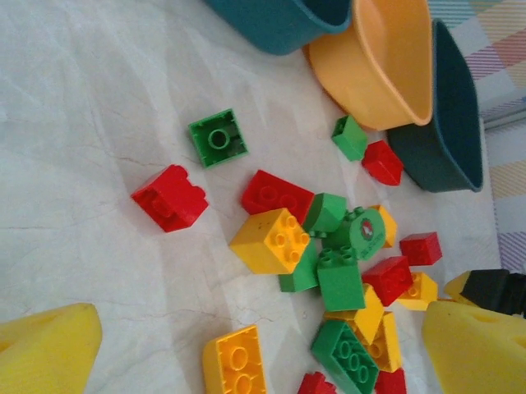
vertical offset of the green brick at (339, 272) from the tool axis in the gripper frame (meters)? You'd move 0.088m down.
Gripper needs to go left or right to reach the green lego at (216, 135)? Easy: left.
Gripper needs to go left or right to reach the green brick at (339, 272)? Easy: right.
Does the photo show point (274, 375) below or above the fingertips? Point (274, 375) appears below the fingertips in the photo.
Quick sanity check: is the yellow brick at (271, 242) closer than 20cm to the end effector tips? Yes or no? yes
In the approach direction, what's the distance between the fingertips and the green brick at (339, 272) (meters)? It's 0.129m.
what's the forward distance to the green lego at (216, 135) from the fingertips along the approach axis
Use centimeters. Something like 14.8cm.
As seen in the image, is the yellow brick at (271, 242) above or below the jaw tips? In the image, the yellow brick at (271, 242) is above the jaw tips.
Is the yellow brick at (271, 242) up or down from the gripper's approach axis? Move down.
